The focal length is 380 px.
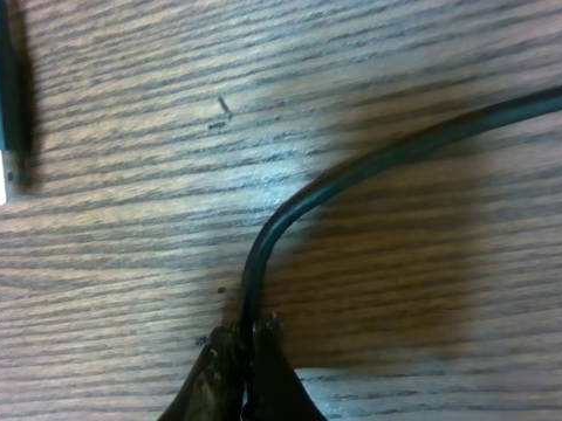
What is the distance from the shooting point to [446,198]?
0.278ft

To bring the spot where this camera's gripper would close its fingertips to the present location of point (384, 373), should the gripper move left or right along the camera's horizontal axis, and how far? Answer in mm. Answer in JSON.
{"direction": "right", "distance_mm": 32}

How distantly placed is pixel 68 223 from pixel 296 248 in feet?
0.206

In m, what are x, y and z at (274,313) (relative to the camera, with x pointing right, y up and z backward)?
(-0.002, -0.026, -0.095)

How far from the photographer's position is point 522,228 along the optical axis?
0.274ft

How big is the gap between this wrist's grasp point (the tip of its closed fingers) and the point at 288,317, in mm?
12

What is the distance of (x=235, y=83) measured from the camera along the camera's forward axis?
87 millimetres

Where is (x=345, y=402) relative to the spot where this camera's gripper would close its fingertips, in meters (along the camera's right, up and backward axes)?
(0.024, -0.014, -0.002)

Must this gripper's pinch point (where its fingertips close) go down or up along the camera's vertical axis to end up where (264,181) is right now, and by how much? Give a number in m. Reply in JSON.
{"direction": "up", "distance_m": 0.041}

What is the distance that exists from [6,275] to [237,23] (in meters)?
0.096

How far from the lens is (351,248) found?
0.090 meters

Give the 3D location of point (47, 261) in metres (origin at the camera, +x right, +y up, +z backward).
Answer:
(-0.066, -0.014, -0.103)

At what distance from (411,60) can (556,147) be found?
0.034 metres

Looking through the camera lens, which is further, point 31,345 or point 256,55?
point 31,345

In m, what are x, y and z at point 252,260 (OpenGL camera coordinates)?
(-0.007, -0.012, -0.093)

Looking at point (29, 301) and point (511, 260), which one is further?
point (29, 301)

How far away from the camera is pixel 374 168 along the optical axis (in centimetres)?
8.5

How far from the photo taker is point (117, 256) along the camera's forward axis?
99 mm

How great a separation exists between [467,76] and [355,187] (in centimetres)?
3.2

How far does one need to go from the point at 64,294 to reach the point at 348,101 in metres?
0.092

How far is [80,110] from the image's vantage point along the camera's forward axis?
93 mm

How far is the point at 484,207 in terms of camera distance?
0.275 feet

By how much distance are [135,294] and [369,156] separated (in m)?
0.070

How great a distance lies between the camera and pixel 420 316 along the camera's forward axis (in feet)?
0.295

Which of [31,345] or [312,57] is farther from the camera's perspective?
[31,345]
